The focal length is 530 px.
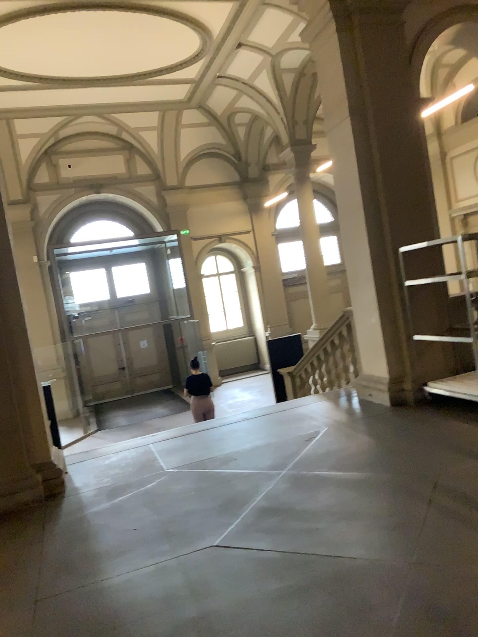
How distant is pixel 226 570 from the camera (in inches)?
112

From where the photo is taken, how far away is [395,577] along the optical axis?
8.36 ft

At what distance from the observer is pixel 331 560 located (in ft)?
9.14

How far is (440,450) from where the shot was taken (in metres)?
4.06

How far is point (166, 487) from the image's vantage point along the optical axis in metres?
4.24

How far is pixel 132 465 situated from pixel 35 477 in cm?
89

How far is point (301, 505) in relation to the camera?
11.6 ft

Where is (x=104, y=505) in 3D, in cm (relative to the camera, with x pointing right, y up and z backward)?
(-104, -145, -408)

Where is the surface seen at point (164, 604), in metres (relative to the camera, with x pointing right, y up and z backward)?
(-0.38, -1.43, -2.63)

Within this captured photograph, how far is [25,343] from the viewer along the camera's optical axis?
4.64 m

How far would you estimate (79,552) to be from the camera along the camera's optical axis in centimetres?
335

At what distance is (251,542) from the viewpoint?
311 centimetres

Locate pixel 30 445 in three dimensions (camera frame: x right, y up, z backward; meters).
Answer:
(-1.79, -1.09, -4.51)

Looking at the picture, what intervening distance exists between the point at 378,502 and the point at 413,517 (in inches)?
11.7
